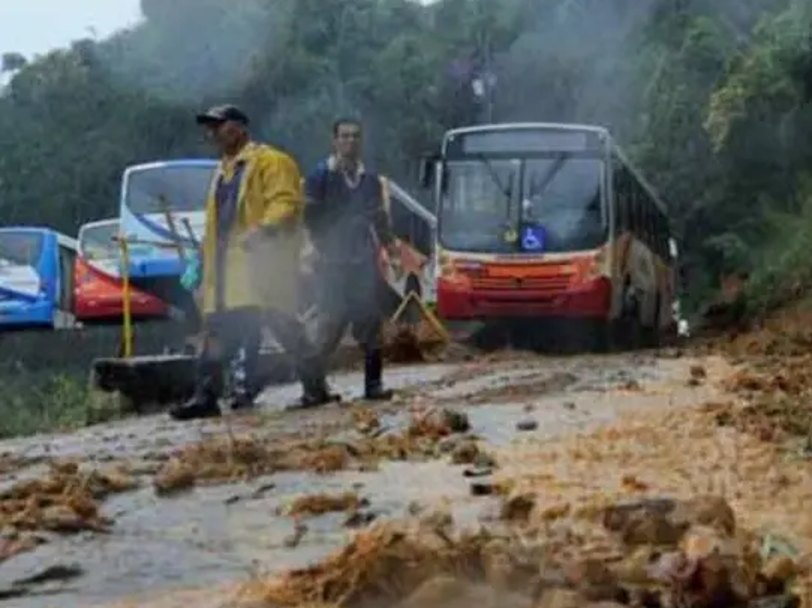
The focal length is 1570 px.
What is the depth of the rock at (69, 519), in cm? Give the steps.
Opposite edges: (41, 519), (104, 519)
True size ~ 17.2 cm
Size in pixels = 104 - 41 = 63 px
Distance = focal length * true size / size in pixels = 1570 * 17.2 / 63 = 428.6 cm
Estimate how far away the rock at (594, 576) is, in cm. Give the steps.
Opposite edges: (563, 564), (626, 600)
True size ~ 14.0 cm
Size in pixels = sqrt((626 - 563)**2 + (600 - 564)**2) = 73 px
Distance = focal length * true size / size in pixels = 1570 * 14.0 / 73 = 301.1 cm
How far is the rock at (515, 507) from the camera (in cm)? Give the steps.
Opposite edges: (501, 507), (534, 507)
True size ~ 8.6 cm
Size in pixels = 534 - 501 = 33 px
Distance = focal length * true size / size in pixels = 1570 * 8.6 / 33 = 409.2 cm
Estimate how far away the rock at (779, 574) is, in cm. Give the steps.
Opposite edges: (761, 572), (796, 572)
True size ~ 7.2 cm
Size in pixels = 796 - 761 = 35 px
Distance = focal length * true size / size in pixels = 1570 * 7.2 / 35 = 323.0 cm
